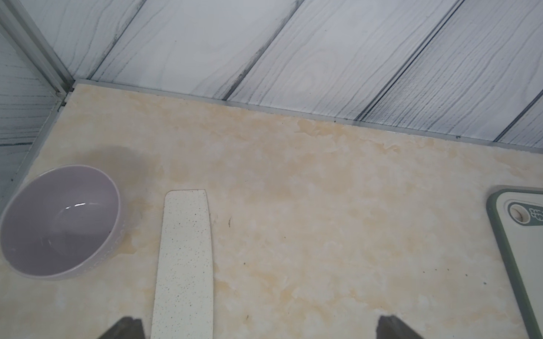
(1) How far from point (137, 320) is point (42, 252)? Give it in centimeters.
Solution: A straight line from point (42, 252) to point (137, 320) would be 24.9 cm long.
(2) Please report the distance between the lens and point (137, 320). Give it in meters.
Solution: The estimated depth of point (137, 320) from the camera is 0.084 m.
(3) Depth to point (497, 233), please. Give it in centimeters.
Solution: The distance from the camera to point (497, 233) is 37.5 cm.
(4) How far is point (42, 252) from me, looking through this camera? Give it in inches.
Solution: The camera is separated from point (42, 252) by 9.3 in.
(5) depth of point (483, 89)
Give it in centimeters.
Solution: From the lens, point (483, 89) is about 40.8 cm away.
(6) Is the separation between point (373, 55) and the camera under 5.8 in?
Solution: nope
